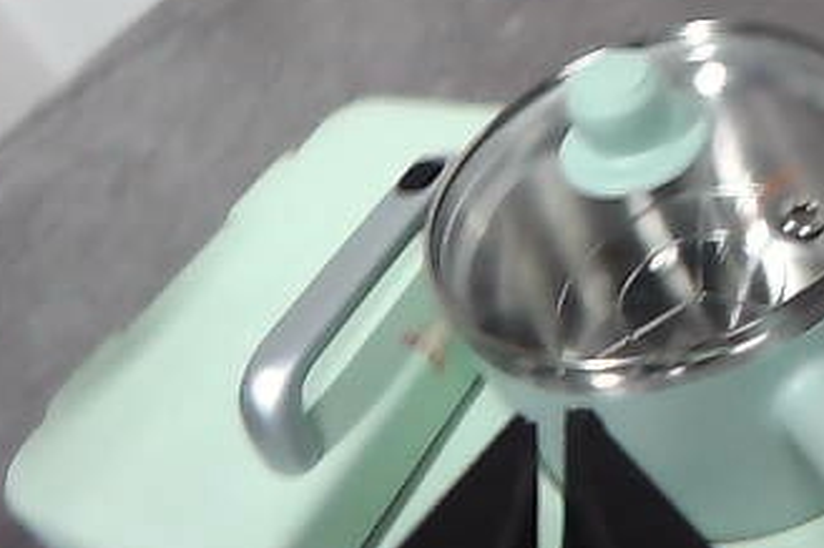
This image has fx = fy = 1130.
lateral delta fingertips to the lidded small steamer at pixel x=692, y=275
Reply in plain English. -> To be in line with the lidded small steamer at pixel x=692, y=275, the fingertips should slide 1.8 inches to the right.
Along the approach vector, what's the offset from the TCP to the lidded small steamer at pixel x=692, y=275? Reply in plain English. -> The axial distance from the jaws to the lidded small steamer at pixel x=692, y=275 is 8.5 inches.
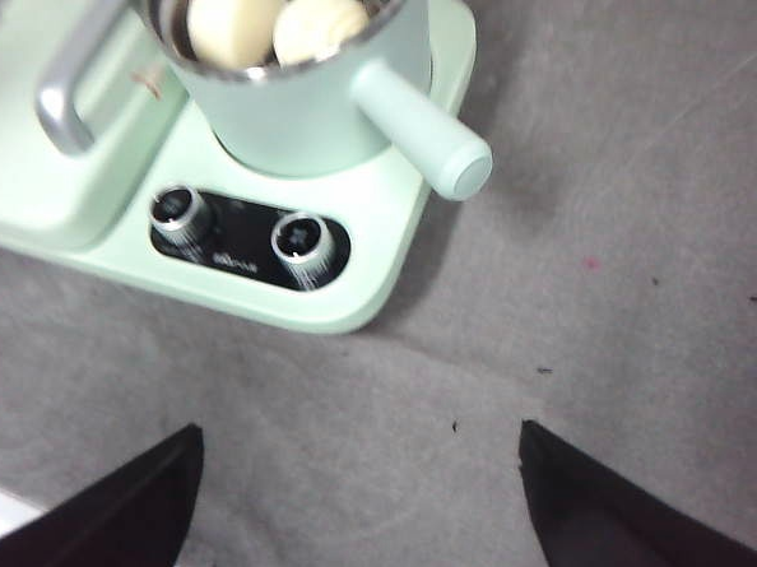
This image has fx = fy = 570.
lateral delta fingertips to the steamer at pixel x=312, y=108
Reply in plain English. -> To be in line with the steamer at pixel x=312, y=108, the fingertips should slide 1.0 inches to the left.
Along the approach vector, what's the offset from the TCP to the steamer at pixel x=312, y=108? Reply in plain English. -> The axial distance from the jaws to the steamer at pixel x=312, y=108 is 8.6 inches.
